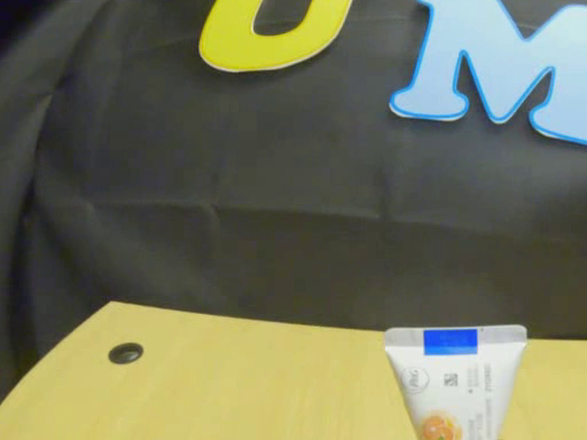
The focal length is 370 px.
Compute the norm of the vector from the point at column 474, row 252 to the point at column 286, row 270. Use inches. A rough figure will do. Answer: Somewhere around 12 inches.
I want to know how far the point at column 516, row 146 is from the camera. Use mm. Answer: About 490 millimeters.
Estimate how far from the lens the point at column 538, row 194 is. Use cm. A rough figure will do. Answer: Roughly 48 centimeters.
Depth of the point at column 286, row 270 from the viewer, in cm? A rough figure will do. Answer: About 60 centimeters from the camera.
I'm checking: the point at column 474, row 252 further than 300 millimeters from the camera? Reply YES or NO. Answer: YES
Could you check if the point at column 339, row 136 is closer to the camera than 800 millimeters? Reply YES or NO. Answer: YES
